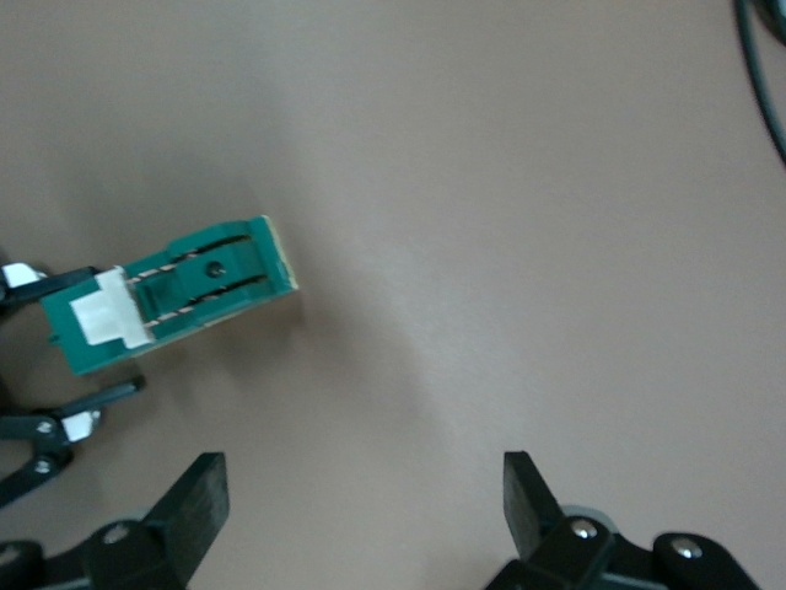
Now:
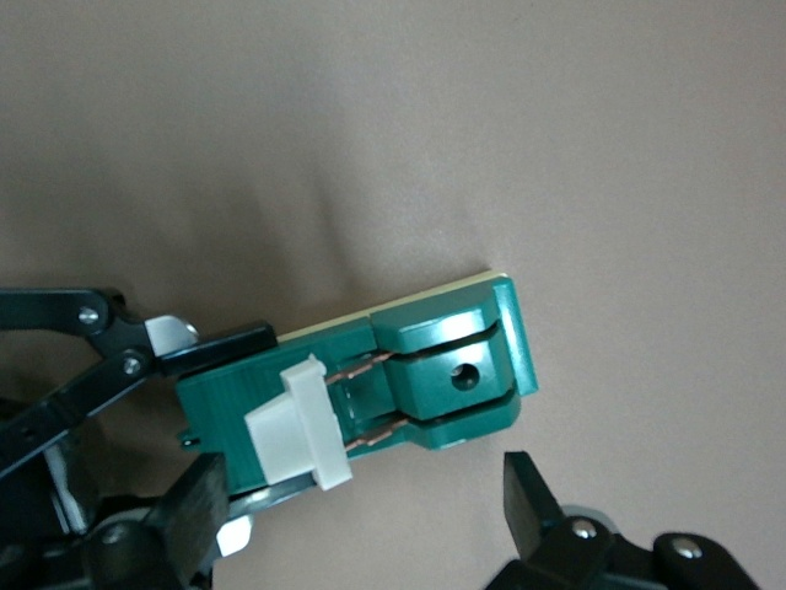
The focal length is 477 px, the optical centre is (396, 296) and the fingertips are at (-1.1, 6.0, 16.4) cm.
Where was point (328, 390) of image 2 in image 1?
[128, 285]
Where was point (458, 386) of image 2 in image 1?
[210, 275]
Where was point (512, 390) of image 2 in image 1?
[255, 279]
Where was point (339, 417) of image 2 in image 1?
[138, 304]
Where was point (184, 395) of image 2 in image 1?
[46, 307]
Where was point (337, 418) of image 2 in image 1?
[135, 303]
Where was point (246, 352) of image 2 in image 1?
[84, 277]
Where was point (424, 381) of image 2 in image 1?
[187, 274]
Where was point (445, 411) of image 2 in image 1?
[204, 292]
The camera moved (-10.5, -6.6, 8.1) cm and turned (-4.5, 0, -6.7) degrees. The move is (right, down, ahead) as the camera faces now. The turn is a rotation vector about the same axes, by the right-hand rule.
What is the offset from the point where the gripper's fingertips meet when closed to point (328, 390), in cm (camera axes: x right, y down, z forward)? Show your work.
Same point in image 1: (128, 285)
Lens distortion: small
Without the rotation = (128, 285) rotated by (4.5, 0, 6.7) degrees = (131, 216)
Shift in x = 131 - 328 = -197 px
Pixels from centre = 131 - 396 = -265 px
Depth = (focal length * move right - pixels from centre * move ahead) / shift = (477 * (-10.5) - (-265) * 8.1) / (-197) = (-5008.5 - (-2146.5)) / (-197) = -2862 / (-197) = 14.5 cm
Right of the camera = (x - centre x) * depth / focal length = (328 - 396) * 14.5 / 477 = -2.1 cm
Down from the camera = (y - centre y) * depth / focal length = (390 - 296) * 14.5 / 477 = 2.9 cm
From the fingertips = (right, down, depth) - fingertips = (-2.1, 2.9, 14.5) - (-1.1, 6.0, 16.4) = (-1.0, -3.1, -1.9) cm
Would closing now pinch that exact spot? no
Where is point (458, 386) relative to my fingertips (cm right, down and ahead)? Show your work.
Same point in image 1: (210, 275)
Lens distortion: small
Without the rotation = (210, 275) rotated by (4.5, 0, 6.7) degrees = (214, 216)
Shift in x = 214 - 458 = -244 px
Pixels from centre = 214 - 396 = -182 px
Depth = (focal length * move right - pixels from centre * move ahead) / shift = (477 * (-10.5) - (-182) * 8.1) / (-244) = (-5008.5 - (-1474.2)) / (-244) = -3534.3 / (-244) = 14.5 cm
Right of the camera = (x - centre x) * depth / focal length = (458 - 396) * 14.5 / 477 = 1.9 cm
Down from the camera = (y - centre y) * depth / focal length = (386 - 296) * 14.5 / 477 = 2.7 cm
From the fingertips = (right, down, depth) - fingertips = (1.9, 2.7, 14.5) - (-1.1, 6.0, 16.4) = (3.0, -3.3, -1.9) cm
Would closing now pinch that exact spot? no
